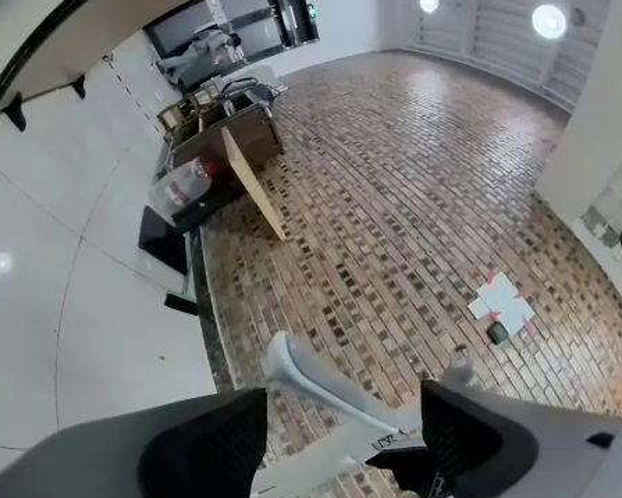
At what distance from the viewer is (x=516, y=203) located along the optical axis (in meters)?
1.014

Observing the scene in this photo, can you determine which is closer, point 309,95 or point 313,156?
point 313,156

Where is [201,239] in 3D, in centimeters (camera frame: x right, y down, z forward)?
(-85.9, -8.8, 161.1)

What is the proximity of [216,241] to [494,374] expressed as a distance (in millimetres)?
1879

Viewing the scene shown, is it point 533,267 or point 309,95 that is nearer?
point 533,267

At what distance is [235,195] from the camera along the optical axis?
128.9 cm

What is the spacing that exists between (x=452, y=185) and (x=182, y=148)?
2076 millimetres

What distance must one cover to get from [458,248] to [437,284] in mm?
265

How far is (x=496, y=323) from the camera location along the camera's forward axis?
0.710 m

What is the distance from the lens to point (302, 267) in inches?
47.29

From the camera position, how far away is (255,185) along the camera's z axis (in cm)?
128.1

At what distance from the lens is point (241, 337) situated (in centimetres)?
107.3

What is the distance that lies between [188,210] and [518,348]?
2.193 m

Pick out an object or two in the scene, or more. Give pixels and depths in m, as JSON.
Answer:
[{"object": "paper", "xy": [500, 303], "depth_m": 0.750}]

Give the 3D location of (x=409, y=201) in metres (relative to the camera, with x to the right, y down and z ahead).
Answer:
(0.616, -0.324, 1.253)

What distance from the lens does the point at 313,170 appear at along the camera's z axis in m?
1.693

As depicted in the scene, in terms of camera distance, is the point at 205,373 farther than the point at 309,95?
No

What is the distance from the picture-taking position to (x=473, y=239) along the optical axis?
3.206 feet
